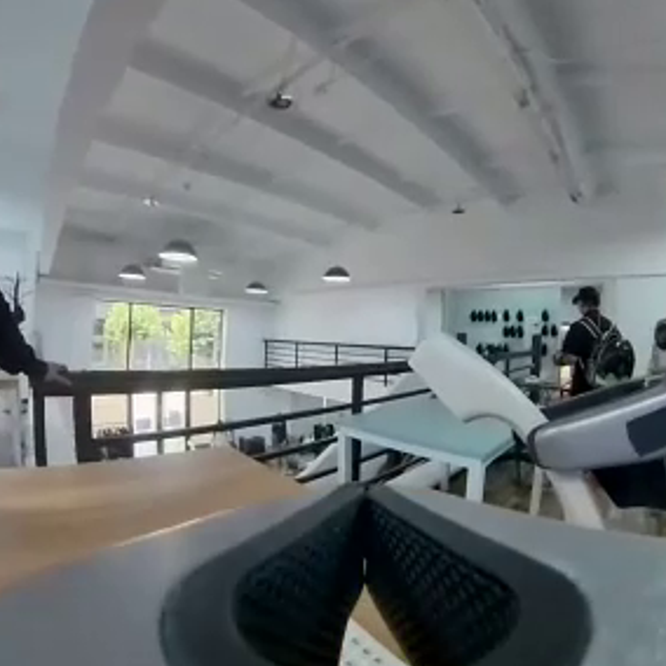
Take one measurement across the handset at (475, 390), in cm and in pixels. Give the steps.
Real size ≈ 3.6 cm
Edge pixels: (455, 415), (494, 368)
Size in pixels = sqrt((494 - 455)^2 + (415 - 368)^2) = 61 px
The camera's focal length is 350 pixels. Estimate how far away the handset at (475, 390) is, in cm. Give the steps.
Distance from the camera = focal length * real size / size in pixels = 350 * 3.6 / 61 = 20.7 cm
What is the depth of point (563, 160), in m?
3.658
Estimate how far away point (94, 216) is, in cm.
535.4
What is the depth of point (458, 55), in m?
2.580
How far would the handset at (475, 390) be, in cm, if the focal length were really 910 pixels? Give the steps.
Distance from the camera = focal length * real size / size in pixels = 910 * 3.6 / 61 = 53.7 cm
